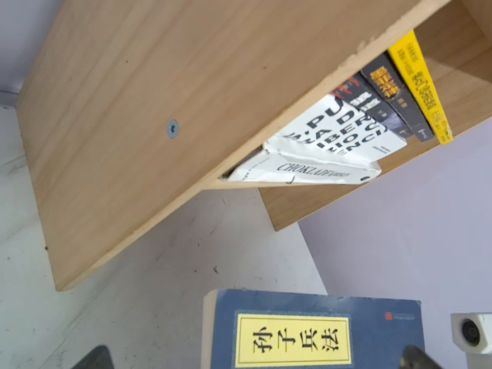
To slide the black book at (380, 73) toward the centre of the photo, which side of it should you push on, right or left?
[A] left
[B] right
Answer: [B]
Which side edge, left or right, would the black book leave the frame through if it took the shortest horizontal path out?
[A] right
[B] left
Answer: [A]
